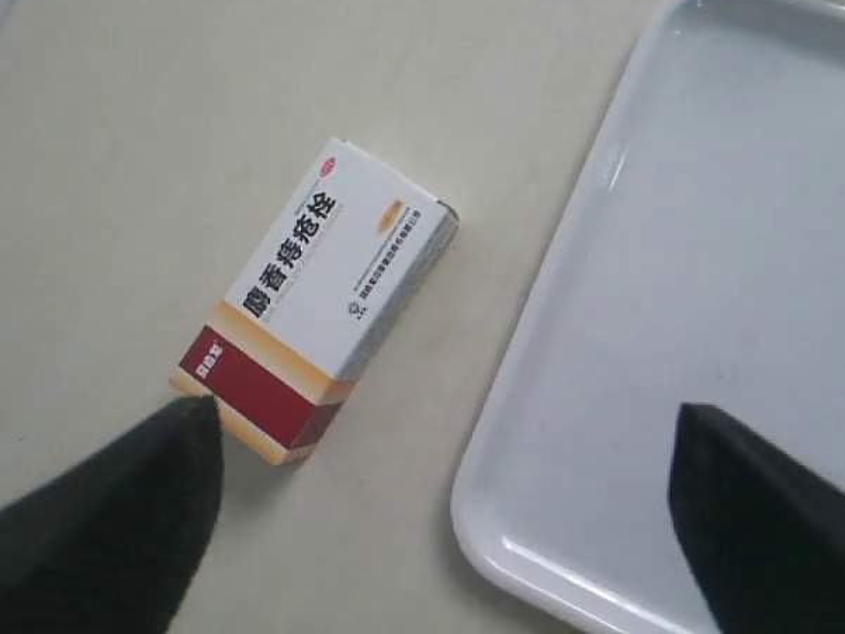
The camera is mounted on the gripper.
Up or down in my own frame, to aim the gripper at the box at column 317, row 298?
down
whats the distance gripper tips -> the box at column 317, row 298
roughly 167 mm
